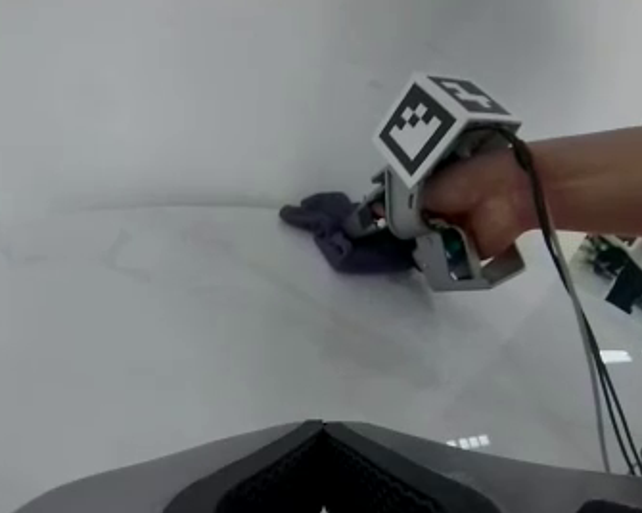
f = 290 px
Which of the two, the surface at (432, 433) or the cloth, is further from the camera? Not visible? Then just say not visible.

the cloth

Between the surface at (313, 274) and the surface at (564, 119), which is further from where the shot was taken?

the surface at (564, 119)

Depth to the surface at (98, 245), please. (Unit: inches)

9 inches

